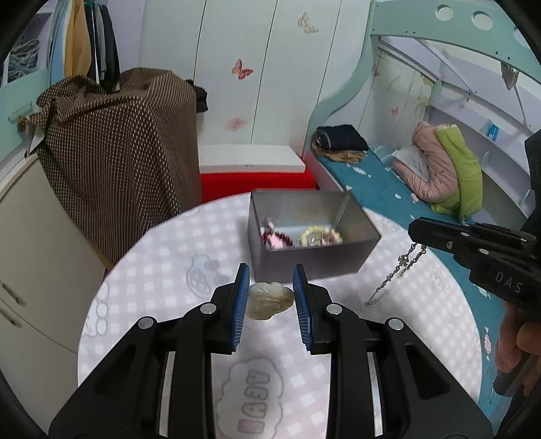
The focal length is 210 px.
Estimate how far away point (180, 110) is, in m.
0.604
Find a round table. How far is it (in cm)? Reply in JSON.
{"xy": [162, 257], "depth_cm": 23.3}
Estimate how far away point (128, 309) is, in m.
0.171
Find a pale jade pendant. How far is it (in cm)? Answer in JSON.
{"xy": [269, 301], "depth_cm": 11.7}
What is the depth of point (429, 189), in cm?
97.9
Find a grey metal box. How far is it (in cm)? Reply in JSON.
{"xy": [314, 257], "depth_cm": 20.6}
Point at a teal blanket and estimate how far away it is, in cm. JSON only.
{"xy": [389, 189], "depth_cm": 105.4}
